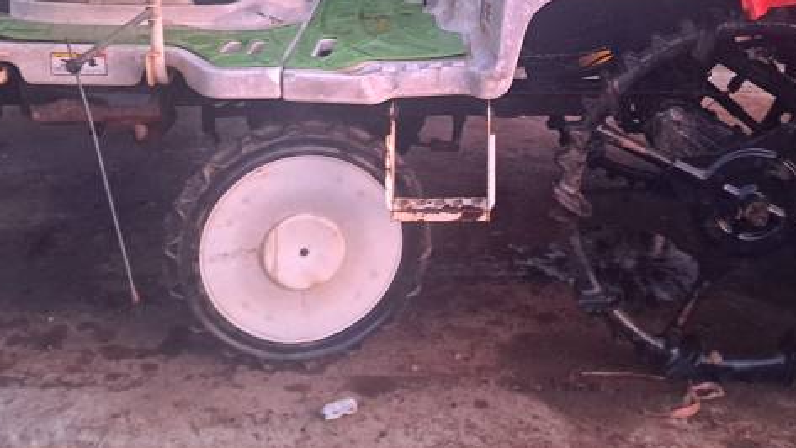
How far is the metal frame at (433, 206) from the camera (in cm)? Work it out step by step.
Edge pixels: (488, 103), (488, 222)
Real size ≈ 28.2 cm
Size in pixels = 222 - 103 = 119 px
Focal length ≈ 1220 px
Depth = focal length × real size / size in pixels = 1220 × 28.2 / 119 = 289.1 cm
